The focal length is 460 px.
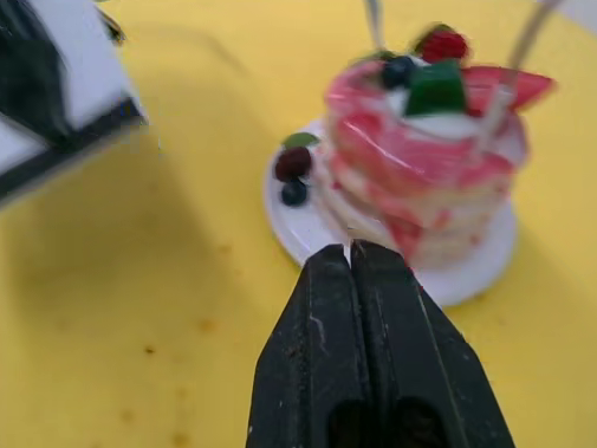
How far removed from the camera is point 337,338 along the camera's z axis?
0.214 ft

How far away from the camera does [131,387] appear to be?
178 millimetres

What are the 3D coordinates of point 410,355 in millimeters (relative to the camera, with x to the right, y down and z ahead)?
(15, 18, 62)

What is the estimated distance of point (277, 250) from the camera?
223 mm

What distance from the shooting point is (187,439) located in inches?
6.66

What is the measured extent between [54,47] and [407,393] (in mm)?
139

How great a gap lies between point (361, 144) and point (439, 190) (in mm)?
33

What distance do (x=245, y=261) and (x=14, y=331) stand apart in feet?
0.319

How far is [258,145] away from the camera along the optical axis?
0.262m

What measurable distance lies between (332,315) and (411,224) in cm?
11.4

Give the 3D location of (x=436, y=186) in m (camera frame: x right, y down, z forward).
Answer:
(0.048, -0.013, 0.160)

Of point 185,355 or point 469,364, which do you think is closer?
point 469,364

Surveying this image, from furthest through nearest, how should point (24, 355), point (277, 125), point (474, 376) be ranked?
point (277, 125) > point (24, 355) > point (474, 376)

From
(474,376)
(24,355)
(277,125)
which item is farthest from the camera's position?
(277,125)

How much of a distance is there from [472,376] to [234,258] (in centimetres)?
16.3

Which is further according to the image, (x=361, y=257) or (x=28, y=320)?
(x=28, y=320)

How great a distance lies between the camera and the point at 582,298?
0.719 feet

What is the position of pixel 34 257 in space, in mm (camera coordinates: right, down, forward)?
(-118, 15, 207)

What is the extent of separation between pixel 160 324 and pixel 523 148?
15.7cm

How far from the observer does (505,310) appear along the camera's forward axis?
0.699 feet

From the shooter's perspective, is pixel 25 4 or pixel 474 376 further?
pixel 25 4

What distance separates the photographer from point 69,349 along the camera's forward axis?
0.185 m

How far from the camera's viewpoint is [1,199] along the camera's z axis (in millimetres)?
131
